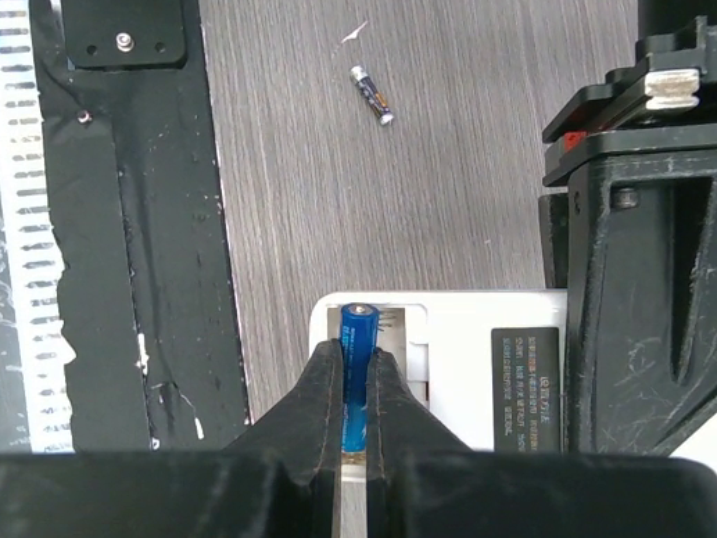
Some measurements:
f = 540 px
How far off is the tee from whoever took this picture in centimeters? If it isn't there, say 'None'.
None
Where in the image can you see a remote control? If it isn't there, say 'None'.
(476,361)
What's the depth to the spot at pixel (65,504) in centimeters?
3.1 centimetres
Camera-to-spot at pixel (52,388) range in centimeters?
32.3 centimetres
